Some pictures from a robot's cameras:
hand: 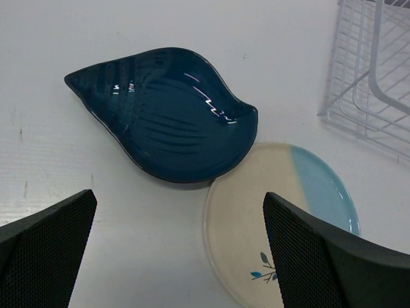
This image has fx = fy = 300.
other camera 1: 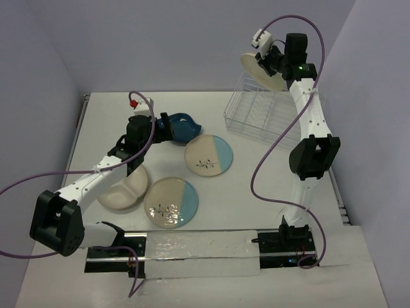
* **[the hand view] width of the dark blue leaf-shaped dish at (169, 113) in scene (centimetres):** 17.4
